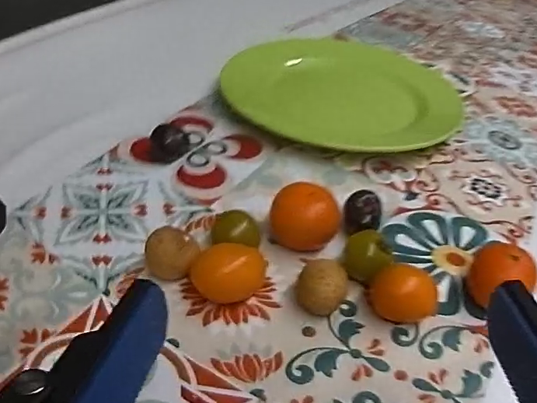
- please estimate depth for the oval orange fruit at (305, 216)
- 0.258m
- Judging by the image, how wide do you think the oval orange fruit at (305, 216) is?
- 0.040m
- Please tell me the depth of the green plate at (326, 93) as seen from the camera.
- 0.439m
